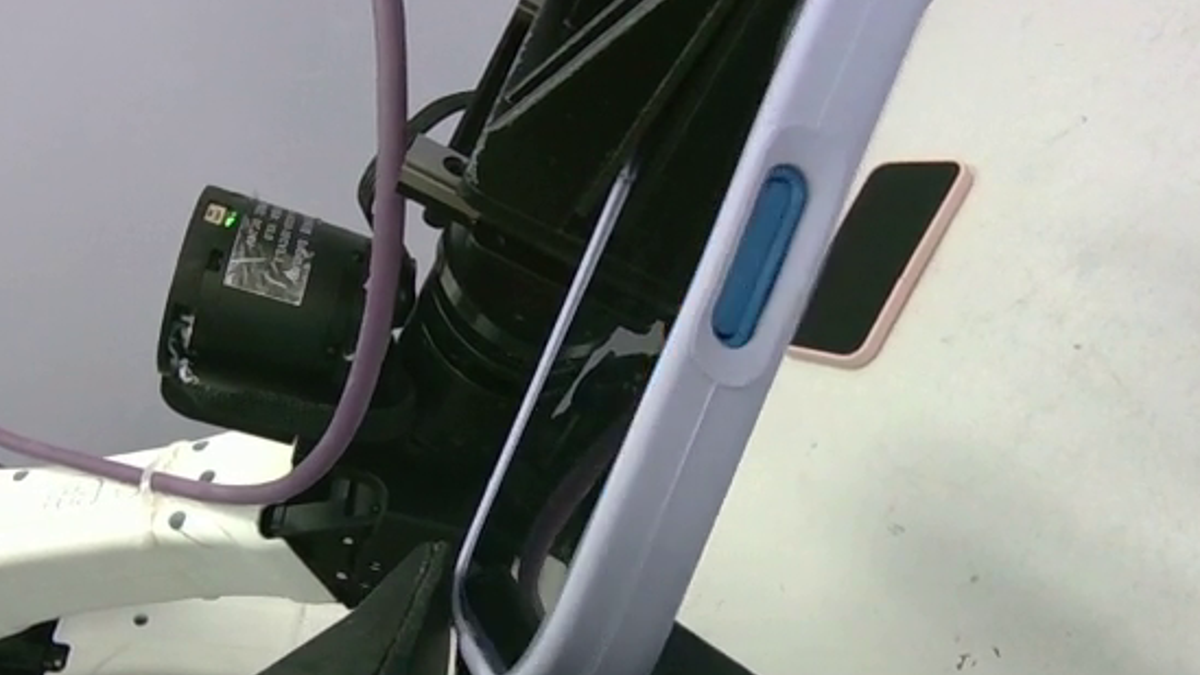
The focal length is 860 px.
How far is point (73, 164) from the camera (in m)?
0.534
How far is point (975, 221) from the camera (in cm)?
52.4
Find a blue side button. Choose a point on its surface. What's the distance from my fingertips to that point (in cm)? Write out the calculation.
Where the fingertips would meet: at (516, 568), depth ~ 14.9 cm
Blue side button: at (757, 256), depth ~ 8.3 cm
Forward = object depth - fingertip depth = 8.3 - 14.9 = -6.6 cm
Right of the fingertips ~ 2.4 cm
Down from the fingertips ~ -3.8 cm
Total distance = sqrt(forward**2 + right**2 + down**2) = sqrt((-6.6)**2 + 2.4**2 + (-3.8)**2) = 8.0 cm
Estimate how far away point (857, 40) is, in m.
0.078
